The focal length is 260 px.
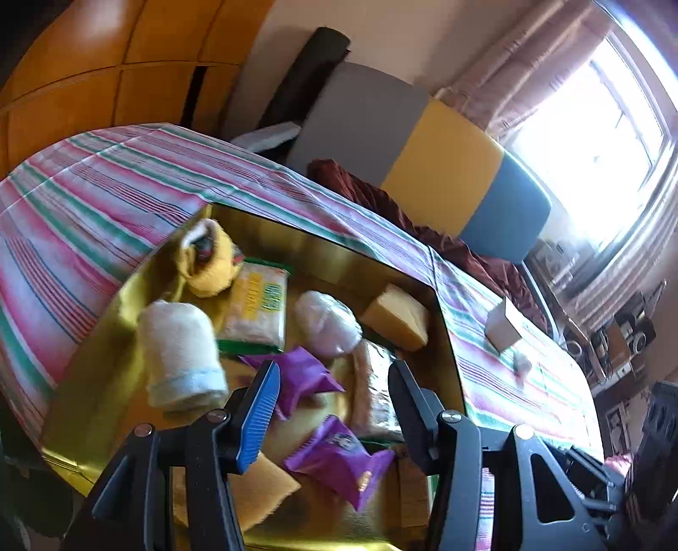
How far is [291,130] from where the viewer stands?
76.3 cm

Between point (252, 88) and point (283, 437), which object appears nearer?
point (283, 437)

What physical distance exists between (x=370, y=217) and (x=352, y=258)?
222mm

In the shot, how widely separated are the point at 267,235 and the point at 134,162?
1.043 feet

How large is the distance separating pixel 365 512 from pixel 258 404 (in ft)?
0.468

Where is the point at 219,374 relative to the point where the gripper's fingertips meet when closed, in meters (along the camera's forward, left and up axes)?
(0.011, 0.068, -0.013)

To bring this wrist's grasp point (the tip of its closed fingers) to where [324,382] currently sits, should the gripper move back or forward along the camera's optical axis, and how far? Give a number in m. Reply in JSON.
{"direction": "forward", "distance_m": 0.052}

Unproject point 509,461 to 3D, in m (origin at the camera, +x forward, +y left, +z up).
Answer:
(0.050, -0.051, -0.048)

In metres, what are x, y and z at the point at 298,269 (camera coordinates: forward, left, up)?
(0.287, 0.038, 0.029)

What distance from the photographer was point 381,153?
841 millimetres

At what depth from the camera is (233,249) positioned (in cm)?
21.7

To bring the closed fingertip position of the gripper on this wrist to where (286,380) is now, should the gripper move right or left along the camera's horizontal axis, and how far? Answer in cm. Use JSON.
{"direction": "left", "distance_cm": 3.0}

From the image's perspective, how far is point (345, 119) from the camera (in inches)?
31.37

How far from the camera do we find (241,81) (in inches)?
35.81

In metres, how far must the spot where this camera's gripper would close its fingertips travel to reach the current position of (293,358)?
0.056

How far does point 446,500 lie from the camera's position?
4.1 centimetres

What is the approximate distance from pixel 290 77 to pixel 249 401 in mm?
1160

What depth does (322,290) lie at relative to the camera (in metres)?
0.283

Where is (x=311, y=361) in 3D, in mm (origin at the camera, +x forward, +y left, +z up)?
(185, 15, -48)

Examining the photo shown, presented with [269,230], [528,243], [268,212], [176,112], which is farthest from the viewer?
[528,243]

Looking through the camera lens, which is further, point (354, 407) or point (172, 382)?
point (354, 407)

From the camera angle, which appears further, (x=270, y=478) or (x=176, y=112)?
(x=176, y=112)

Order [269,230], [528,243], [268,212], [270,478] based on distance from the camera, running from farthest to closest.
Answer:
[528,243], [268,212], [269,230], [270,478]

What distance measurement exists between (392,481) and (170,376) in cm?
17.8

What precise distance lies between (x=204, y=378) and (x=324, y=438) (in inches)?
3.30

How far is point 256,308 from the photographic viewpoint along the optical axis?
209 millimetres

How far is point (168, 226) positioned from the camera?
9.93 inches
